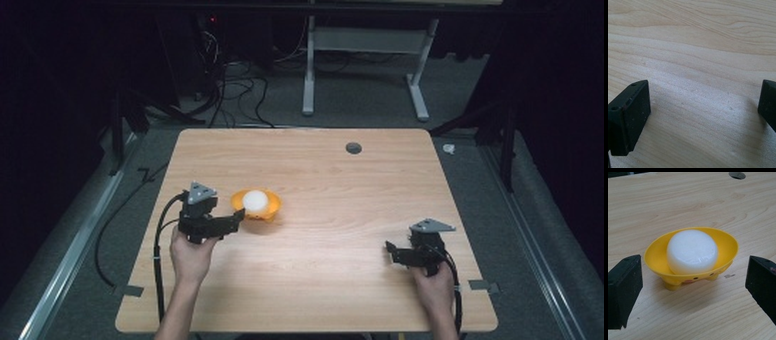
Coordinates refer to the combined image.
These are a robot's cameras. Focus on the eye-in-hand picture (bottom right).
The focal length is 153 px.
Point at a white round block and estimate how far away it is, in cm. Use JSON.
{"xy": [692, 250], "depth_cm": 18.5}
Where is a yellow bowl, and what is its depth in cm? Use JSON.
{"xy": [727, 247], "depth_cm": 21.9}
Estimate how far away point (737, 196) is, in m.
0.373
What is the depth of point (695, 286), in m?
0.228
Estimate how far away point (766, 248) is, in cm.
28.1
